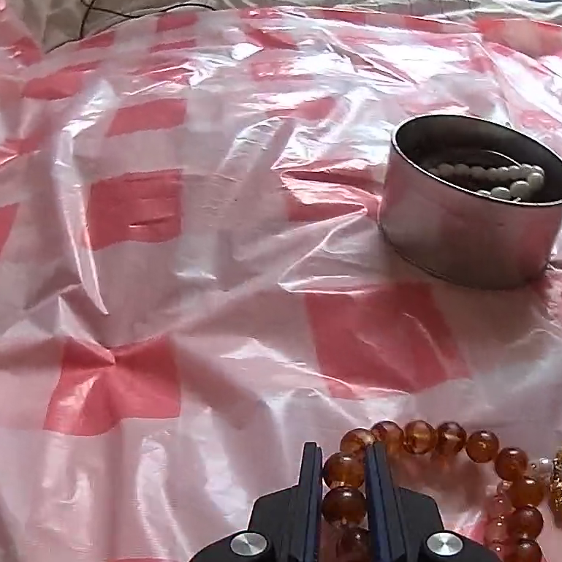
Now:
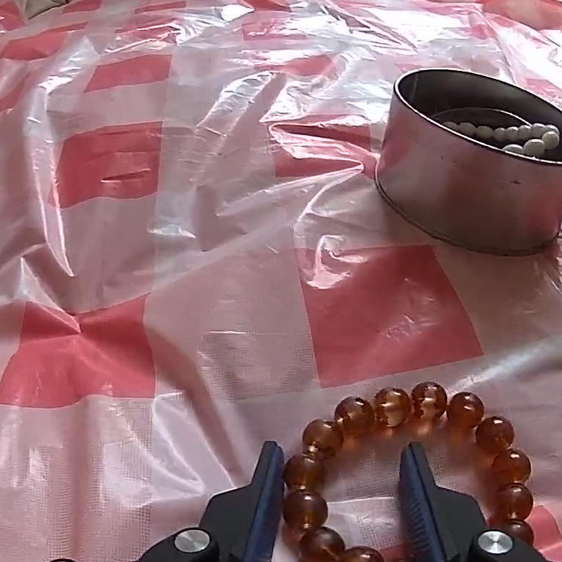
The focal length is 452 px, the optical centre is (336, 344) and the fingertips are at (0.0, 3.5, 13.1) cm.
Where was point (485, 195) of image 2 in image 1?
[474, 237]
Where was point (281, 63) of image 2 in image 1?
[290, 106]
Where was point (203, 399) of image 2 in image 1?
[228, 426]
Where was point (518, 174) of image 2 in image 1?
[503, 217]
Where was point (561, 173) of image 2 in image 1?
[544, 213]
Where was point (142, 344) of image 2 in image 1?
[172, 374]
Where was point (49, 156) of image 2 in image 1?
[78, 200]
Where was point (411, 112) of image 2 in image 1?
[405, 162]
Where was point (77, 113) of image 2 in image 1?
[101, 158]
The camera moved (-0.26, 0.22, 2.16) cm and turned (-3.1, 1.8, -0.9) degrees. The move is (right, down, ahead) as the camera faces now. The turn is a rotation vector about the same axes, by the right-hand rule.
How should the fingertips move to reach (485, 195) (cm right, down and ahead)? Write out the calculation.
Match in image 1: (474, 237)
Lens distortion: too large to triangulate
Depth ≈ 16.4 cm
Right of the camera ≈ 5.8 cm
Down from the camera ≈ -5.8 cm
Offset = (right, down, depth) - fingertips = (5.8, -5.8, 16.4) - (0.0, 3.5, 13.1) = (5.8, -9.3, 3.3) cm
Would closing now pinch that exact spot? no
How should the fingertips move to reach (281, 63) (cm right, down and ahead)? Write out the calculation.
Match in image 1: (290, 106)
Lens distortion: too large to triangulate
Depth ≈ 26.5 cm
Right of the camera ≈ -3.8 cm
Down from the camera ≈ -19.3 cm
Offset = (right, down, depth) - fingertips = (-3.8, -19.3, 26.5) - (0.0, 3.5, 13.1) = (-3.8, -22.8, 13.4) cm
Would closing now pinch that exact spot? no
